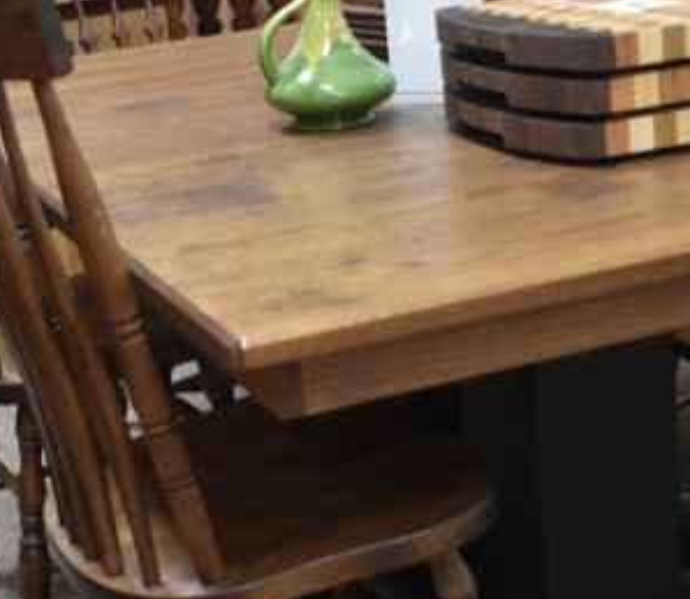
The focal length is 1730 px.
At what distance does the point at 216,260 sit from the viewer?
139 cm

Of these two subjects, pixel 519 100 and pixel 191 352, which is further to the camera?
pixel 191 352

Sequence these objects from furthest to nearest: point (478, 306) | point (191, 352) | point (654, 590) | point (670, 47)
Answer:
point (191, 352)
point (654, 590)
point (670, 47)
point (478, 306)

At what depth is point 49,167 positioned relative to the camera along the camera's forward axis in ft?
6.03

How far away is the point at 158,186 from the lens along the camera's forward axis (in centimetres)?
168

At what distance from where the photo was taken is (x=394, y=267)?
131cm

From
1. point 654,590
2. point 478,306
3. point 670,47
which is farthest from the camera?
point 654,590

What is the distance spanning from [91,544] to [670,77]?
2.18ft

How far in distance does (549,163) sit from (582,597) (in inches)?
19.5

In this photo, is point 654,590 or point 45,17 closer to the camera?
point 45,17

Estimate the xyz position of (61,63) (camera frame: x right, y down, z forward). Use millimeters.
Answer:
(-203, -170, 1280)

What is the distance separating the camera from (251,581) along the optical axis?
4.90 feet

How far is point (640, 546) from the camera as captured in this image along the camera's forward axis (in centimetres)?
180

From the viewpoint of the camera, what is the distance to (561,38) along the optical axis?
1.50m

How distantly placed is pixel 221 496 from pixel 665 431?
46 centimetres

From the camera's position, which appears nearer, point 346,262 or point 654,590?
point 346,262

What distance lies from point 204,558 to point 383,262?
0.33m

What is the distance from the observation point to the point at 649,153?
5.07 feet

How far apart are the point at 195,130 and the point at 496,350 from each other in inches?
28.8

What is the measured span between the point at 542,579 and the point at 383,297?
0.63m

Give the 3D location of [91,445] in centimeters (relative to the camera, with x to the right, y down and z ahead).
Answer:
(-21, 12, 149)

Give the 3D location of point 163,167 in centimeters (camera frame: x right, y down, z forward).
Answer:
(-18, -13, 176)

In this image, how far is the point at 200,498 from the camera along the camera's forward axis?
146cm
